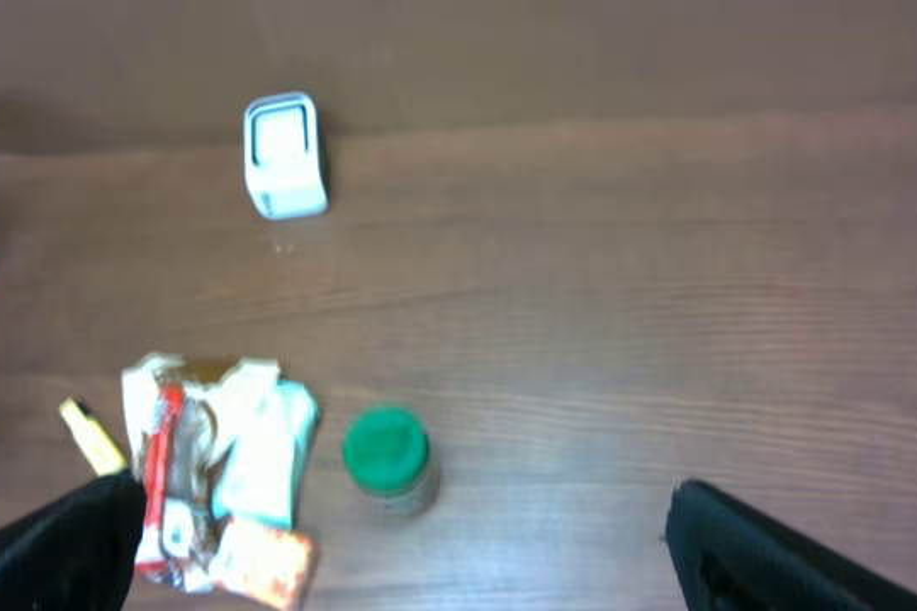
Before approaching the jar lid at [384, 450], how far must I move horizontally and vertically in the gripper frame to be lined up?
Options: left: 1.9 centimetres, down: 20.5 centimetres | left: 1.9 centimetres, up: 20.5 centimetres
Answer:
left: 1.9 centimetres, down: 20.5 centimetres
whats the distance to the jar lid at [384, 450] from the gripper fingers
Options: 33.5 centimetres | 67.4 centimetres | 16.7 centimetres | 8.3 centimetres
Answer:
33.5 centimetres
